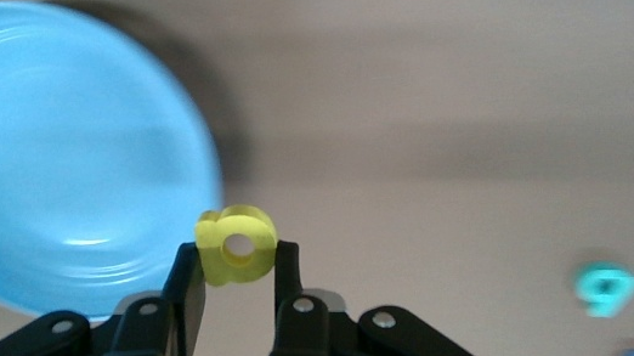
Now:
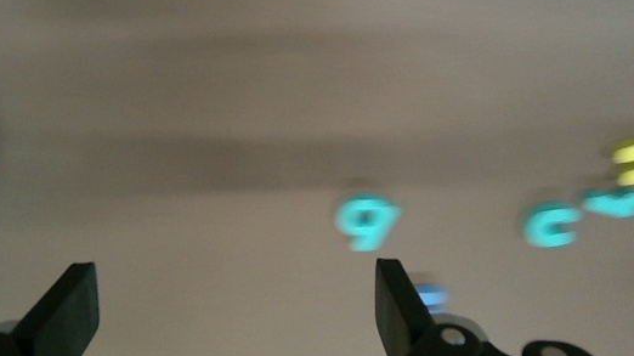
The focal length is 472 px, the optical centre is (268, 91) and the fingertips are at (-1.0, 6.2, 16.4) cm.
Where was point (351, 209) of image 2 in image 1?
[592, 278]
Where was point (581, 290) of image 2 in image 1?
out of view
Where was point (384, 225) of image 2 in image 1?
[626, 294]
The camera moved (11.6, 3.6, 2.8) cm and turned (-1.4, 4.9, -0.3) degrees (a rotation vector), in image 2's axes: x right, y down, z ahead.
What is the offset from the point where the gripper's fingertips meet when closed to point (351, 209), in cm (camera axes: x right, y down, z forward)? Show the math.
Same point in image 1: (592, 278)
Lens distortion: small
Corrected for the turn = (592, 278) rotated by (1.4, -4.9, 0.3) degrees = (532, 257)
Shift in x = 532 - 351 = 181 px
Pixels from centre = 532 - 268 = 264 px
Depth = (focal length * move right - pixels from centre * move ahead) / shift = (472 * 11.6 - 264 * 2.8) / 181 = (5475.2 - 739.2) / 181 = 4736 / 181 = 26.2 cm
Right of the camera = (x - centre x) * depth / focal length = (351 - 268) * 26.2 / 472 = 4.6 cm
Down from the camera = (y - centre y) * depth / focal length = (209 - 91) * 26.2 / 472 = 6.5 cm
Offset = (right, down, depth) - fingertips = (4.6, 6.5, 26.2) - (-1.0, 6.2, 16.4) = (5.6, 0.3, 9.8) cm
Would the fingertips close on that exact spot? no
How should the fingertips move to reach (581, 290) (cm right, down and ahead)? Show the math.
Same point in image 1: out of view, so can't triangulate
Depth by eye: about 27.5 cm
Right of the camera: about 18.4 cm
Down from the camera: about 11.8 cm
Offset = (right, down, depth) - fingertips = (18.4, 11.8, 27.5) - (-1.0, 6.2, 16.4) = (19.4, 5.6, 11.1) cm
Would the fingertips close on that exact spot? no
